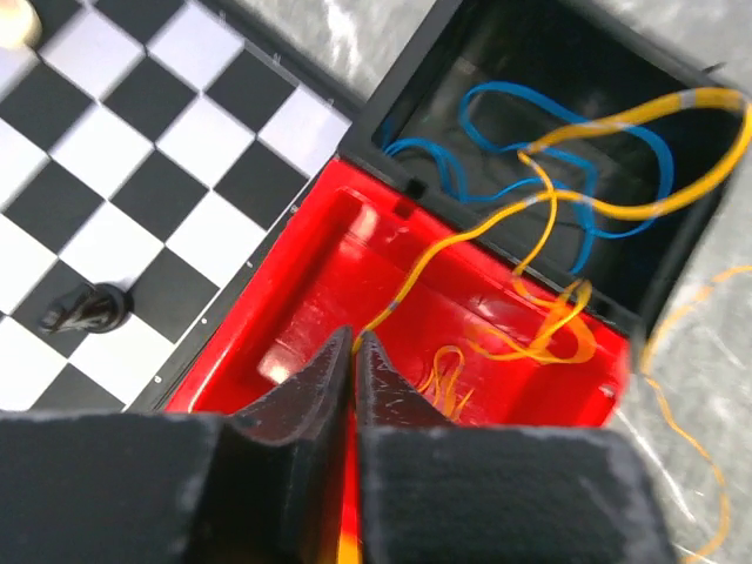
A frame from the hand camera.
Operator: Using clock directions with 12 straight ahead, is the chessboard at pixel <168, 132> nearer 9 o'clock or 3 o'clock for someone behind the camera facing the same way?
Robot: 9 o'clock
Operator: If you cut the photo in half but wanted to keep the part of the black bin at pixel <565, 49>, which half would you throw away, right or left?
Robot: Left
